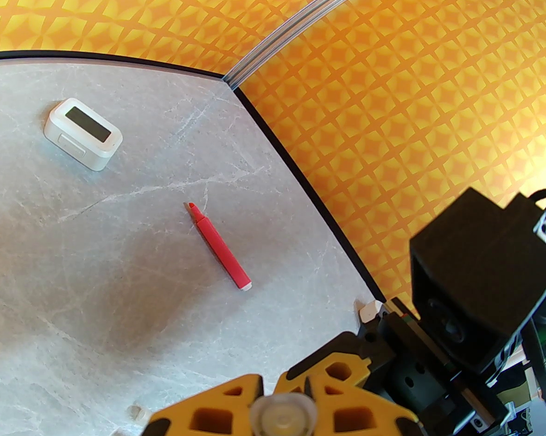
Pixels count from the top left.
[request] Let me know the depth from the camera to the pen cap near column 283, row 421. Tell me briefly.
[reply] 0.058 metres.
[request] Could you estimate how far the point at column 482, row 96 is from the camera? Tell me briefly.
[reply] Its depth is about 0.541 metres.
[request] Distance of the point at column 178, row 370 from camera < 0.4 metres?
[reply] Yes.
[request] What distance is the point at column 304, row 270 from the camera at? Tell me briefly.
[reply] Its depth is about 0.499 metres.
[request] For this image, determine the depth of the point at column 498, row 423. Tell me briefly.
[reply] Somewhere near 0.083 metres.
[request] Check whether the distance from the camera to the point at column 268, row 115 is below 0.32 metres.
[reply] No.
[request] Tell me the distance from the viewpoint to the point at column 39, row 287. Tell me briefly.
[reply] Somewhere near 0.181 metres.
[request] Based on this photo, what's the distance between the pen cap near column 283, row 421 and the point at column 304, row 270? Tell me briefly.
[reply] I'd say 0.445 metres.
